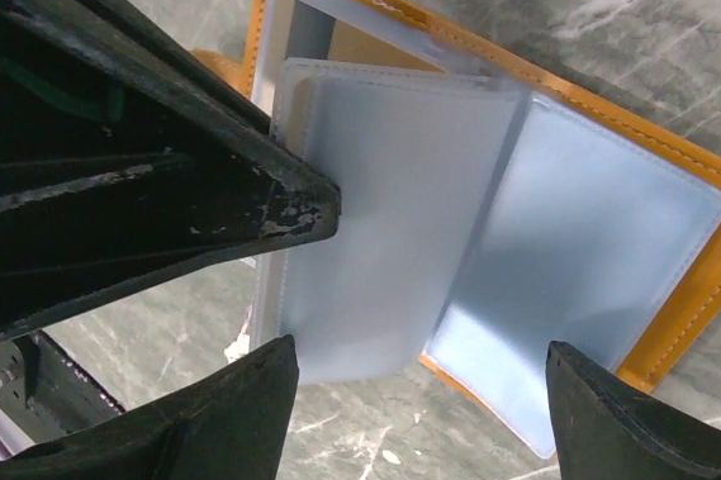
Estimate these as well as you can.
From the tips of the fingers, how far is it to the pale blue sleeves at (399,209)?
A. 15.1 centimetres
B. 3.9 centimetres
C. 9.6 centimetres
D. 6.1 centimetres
B
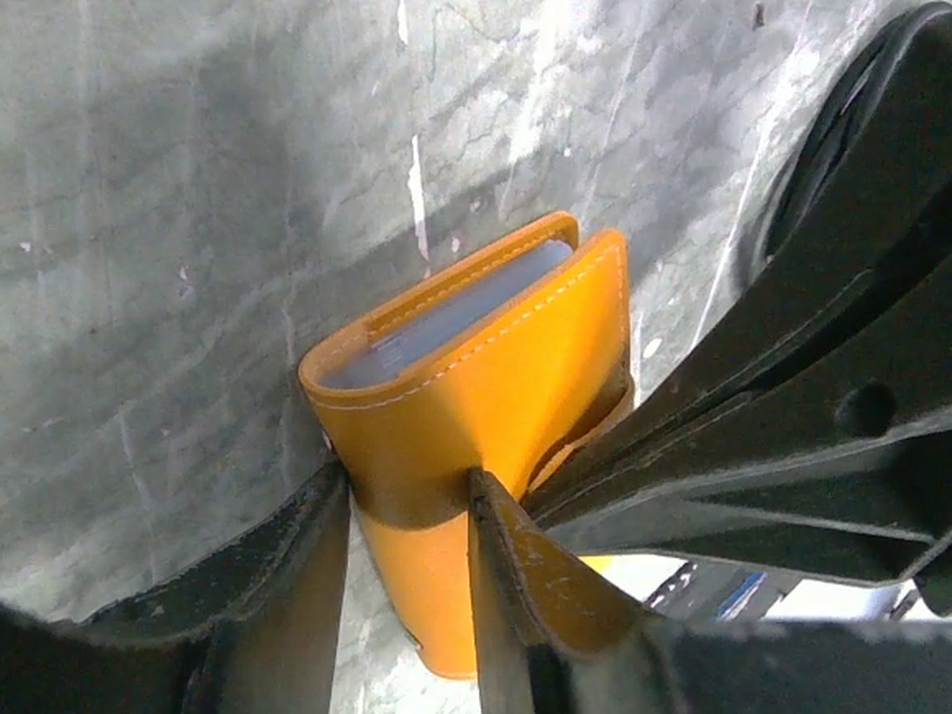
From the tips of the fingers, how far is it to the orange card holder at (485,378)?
2.9 centimetres
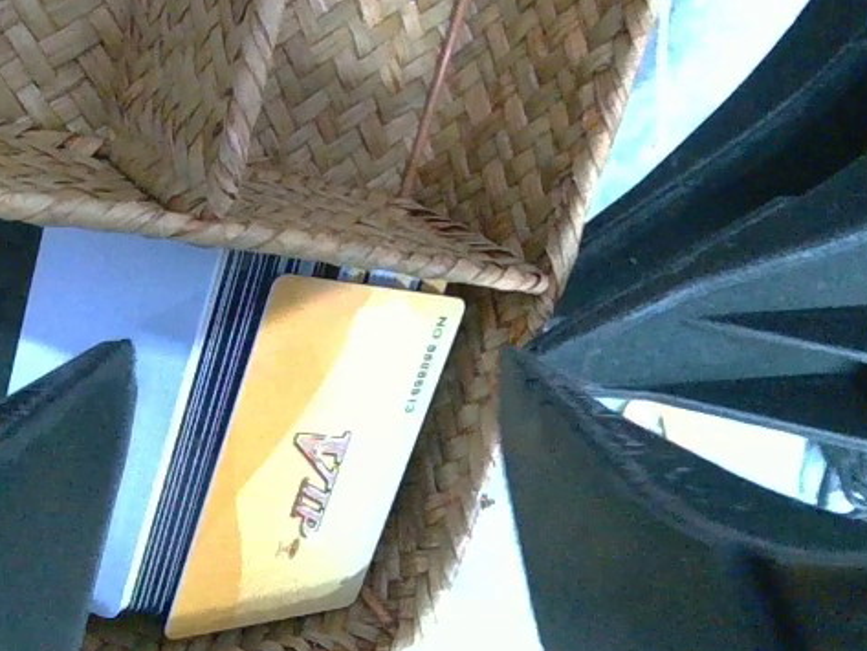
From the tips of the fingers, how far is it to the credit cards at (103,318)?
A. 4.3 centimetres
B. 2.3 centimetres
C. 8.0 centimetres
A
